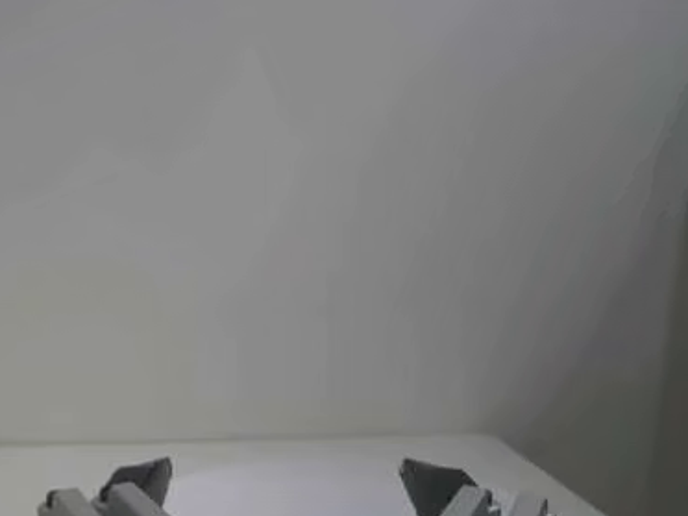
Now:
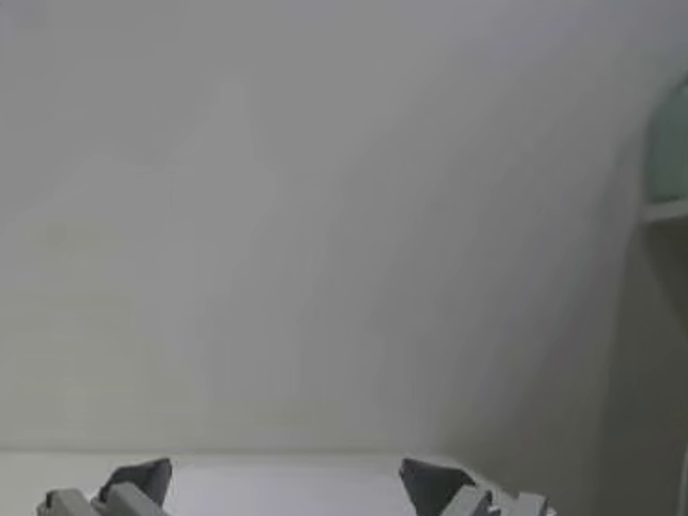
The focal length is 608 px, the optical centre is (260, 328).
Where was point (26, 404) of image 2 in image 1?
[54, 398]
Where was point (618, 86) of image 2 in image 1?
[680, 25]
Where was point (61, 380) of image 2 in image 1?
[88, 373]
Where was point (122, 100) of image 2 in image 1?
[135, 78]
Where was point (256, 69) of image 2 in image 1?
[275, 34]
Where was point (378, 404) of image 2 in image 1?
[417, 386]
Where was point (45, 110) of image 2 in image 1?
[55, 93]
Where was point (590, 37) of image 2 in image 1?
out of view
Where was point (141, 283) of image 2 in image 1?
[164, 271]
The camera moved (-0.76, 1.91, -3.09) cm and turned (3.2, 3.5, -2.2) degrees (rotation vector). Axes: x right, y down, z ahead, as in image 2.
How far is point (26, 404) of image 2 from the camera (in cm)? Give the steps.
In image 1: (54, 398)
Lens distortion: small
Corrected for the turn = (54, 398) rotated by (-3.2, -3.5, 2.2) degrees = (7, 426)
Parallax in y = 426 - 404 = 22 px
Pixels from centre = 426 - 328 = 98 px
Depth = (focal length * move down - pixels from centre * move ahead) / parallax = (608 * 1.91 - 98 * (-3.09)) / 22 = (1161.28 - (-302.82)) / 22 = 1464.1 / 22 = 66.5 cm
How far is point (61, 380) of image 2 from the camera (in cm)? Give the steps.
In image 1: (88, 373)
Lens distortion: small
Corrected for the turn = (88, 373) rotated by (-3.2, -3.5, 2.2) degrees = (44, 401)
Parallax in y = 401 - 380 = 21 px
Pixels from centre = 401 - 328 = 73 px
Depth = (focal length * move down - pixels from centre * move ahead) / parallax = (608 * 1.91 - 73 * (-3.09)) / 21 = (1161.28 - (-225.57)) / 21 = 1386.85 / 21 = 66.0 cm
